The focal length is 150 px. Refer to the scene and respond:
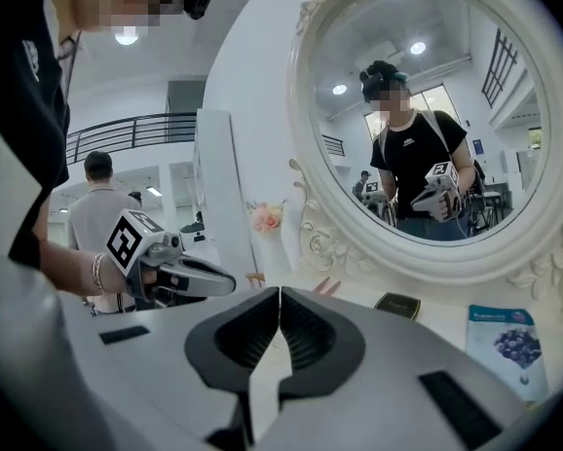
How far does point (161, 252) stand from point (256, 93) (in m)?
0.805

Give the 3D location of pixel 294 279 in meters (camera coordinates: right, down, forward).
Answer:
(0.036, 0.150, 0.401)

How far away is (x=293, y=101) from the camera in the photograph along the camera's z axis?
29.8 centimetres

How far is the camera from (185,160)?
2.575 m

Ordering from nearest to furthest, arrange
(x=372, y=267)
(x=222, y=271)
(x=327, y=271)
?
(x=222, y=271)
(x=372, y=267)
(x=327, y=271)

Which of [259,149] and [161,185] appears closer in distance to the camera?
[259,149]

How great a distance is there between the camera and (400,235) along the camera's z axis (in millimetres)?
219

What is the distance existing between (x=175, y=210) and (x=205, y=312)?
10.568ft

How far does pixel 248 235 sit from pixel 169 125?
3542 mm

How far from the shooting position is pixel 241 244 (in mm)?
1042

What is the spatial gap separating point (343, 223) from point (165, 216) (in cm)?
320.8

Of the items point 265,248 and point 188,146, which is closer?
point 265,248

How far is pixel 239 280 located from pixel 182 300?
905 mm

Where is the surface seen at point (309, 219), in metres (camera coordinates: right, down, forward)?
(0.073, -0.015, 0.382)

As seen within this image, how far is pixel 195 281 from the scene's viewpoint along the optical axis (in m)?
0.174

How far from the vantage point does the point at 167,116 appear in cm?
238.0

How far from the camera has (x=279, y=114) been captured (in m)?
0.480

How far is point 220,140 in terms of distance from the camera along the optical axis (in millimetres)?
946

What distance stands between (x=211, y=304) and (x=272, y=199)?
0.621 meters

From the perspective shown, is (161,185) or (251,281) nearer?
(251,281)

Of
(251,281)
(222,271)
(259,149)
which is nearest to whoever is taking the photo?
(222,271)

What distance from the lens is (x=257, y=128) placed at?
0.648 m

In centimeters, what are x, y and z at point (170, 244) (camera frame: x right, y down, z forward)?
(-17.3, 3.1, 20.1)
